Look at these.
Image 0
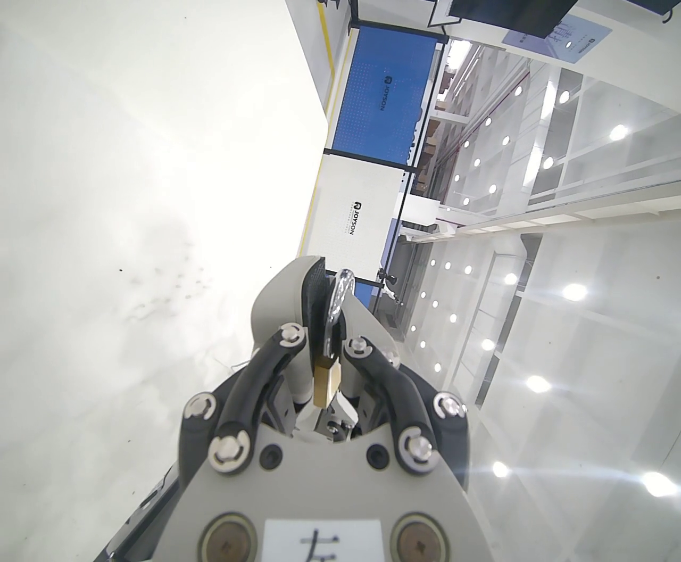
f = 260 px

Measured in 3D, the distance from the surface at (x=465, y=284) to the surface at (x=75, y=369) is 7.64 m.
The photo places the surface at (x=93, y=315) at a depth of 0.16 m.
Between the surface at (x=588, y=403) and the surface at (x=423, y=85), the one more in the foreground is the surface at (x=423, y=85).
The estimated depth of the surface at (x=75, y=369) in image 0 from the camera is 0.16 m.
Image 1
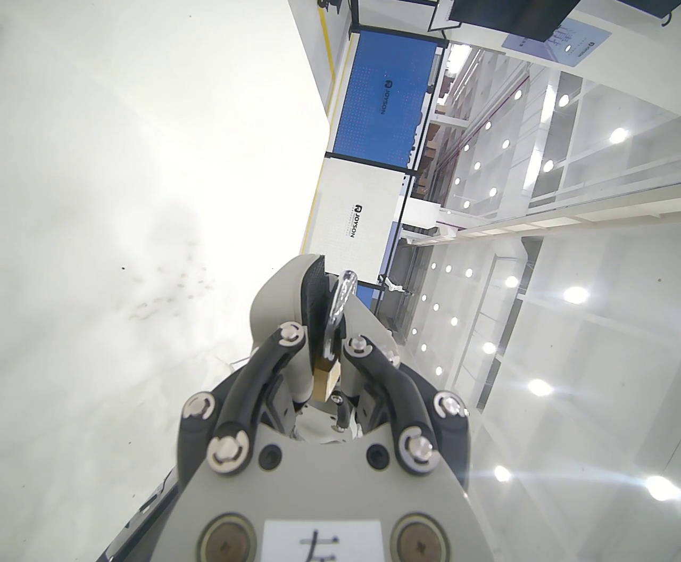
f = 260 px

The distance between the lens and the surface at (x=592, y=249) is 4.37 m.
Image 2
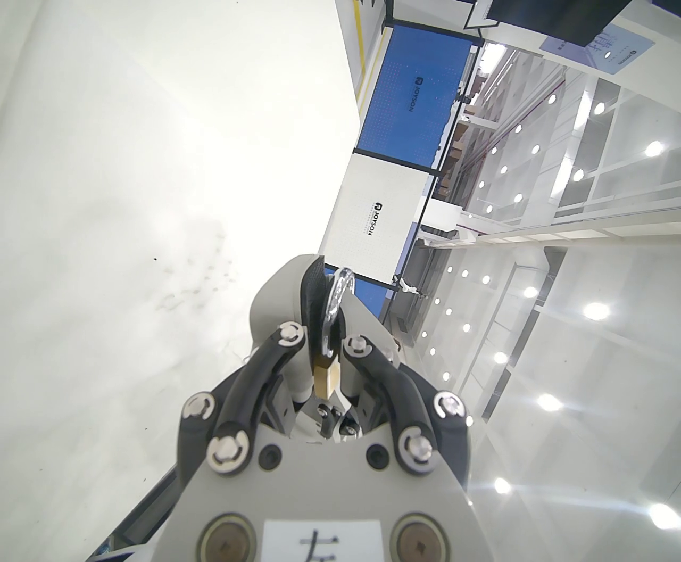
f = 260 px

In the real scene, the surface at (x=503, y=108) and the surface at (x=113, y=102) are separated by 9.24 m, point to point.
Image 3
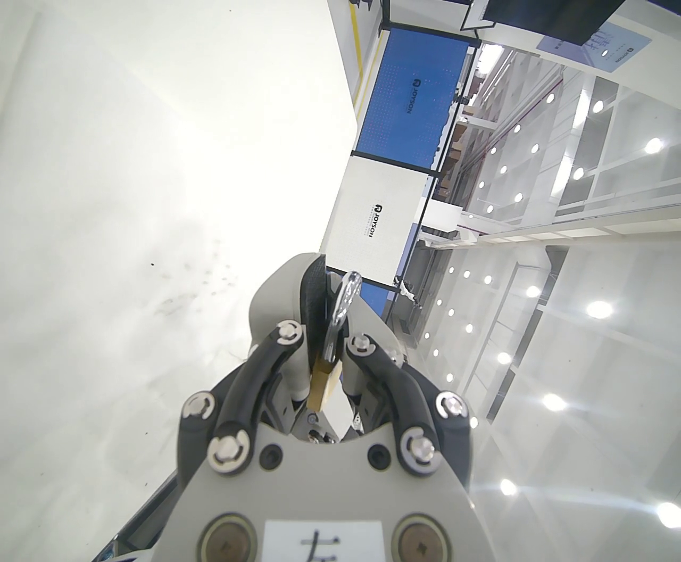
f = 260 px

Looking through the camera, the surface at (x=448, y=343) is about 7.40 m away.
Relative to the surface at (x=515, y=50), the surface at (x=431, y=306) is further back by 5.59 m.
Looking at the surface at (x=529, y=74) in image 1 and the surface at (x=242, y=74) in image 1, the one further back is the surface at (x=529, y=74) in image 1.
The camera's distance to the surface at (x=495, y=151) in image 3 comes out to 6.88 m.
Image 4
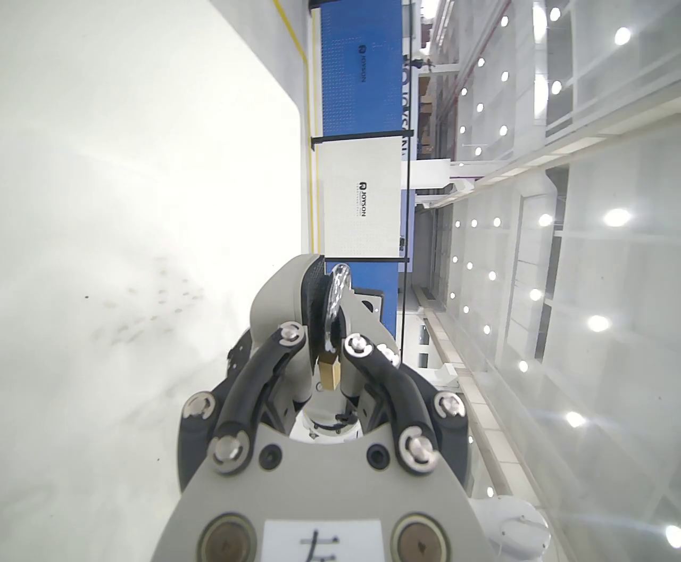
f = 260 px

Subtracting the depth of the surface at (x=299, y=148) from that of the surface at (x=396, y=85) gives 2.05 m.
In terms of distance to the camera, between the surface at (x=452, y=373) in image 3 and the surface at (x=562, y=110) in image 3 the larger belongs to the surface at (x=452, y=373) in image 3.
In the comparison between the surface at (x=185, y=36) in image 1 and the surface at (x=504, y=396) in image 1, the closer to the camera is the surface at (x=185, y=36) in image 1.
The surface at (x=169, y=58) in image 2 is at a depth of 0.12 m.
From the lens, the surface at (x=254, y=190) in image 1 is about 0.32 m away.
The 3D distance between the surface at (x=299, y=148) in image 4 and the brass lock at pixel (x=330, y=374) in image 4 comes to 0.58 m.
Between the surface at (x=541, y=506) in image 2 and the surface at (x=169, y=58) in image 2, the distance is 7.09 m.
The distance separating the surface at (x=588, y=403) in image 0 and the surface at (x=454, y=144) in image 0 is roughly 7.08 m.
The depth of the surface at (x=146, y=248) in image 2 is 0.16 m.
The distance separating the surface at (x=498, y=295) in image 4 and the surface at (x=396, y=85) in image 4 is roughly 5.60 m.
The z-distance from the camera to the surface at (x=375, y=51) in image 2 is 2.69 m.
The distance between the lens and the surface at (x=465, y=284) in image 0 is 6.79 m.
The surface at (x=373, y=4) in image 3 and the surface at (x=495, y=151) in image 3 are 6.36 m apart.
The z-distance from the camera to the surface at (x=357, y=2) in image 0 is 2.43 m.
